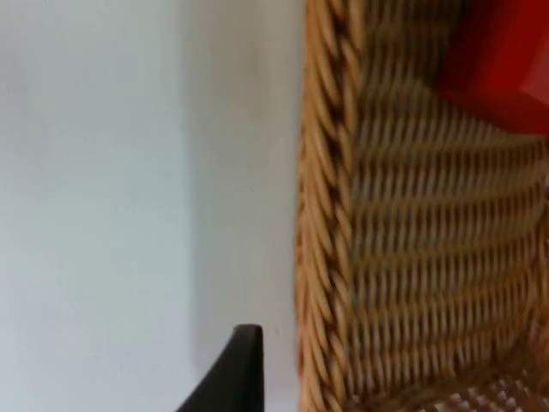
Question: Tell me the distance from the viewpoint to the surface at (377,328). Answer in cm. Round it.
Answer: ~25 centimeters.

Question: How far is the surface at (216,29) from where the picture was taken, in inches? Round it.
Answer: ~8 inches.

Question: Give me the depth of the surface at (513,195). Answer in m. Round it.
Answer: ~0.26 meters.

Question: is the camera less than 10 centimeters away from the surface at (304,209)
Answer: No.

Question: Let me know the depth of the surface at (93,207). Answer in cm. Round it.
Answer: ~20 centimeters.

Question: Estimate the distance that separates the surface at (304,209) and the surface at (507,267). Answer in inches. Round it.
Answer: ~5 inches.

